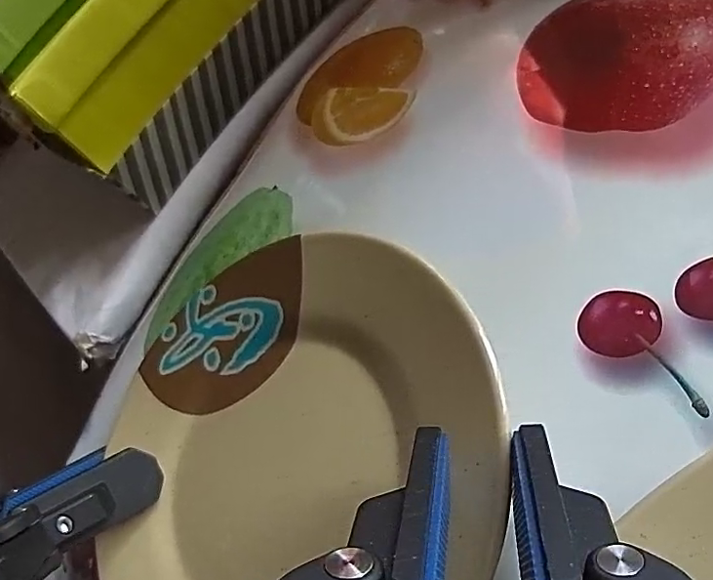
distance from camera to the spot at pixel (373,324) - 0.159 m.
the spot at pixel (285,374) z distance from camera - 0.177 m.
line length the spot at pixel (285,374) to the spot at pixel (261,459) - 0.026 m.
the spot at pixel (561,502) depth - 0.089 m.
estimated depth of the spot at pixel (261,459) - 0.170 m.
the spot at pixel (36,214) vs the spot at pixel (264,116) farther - The spot at pixel (36,214).
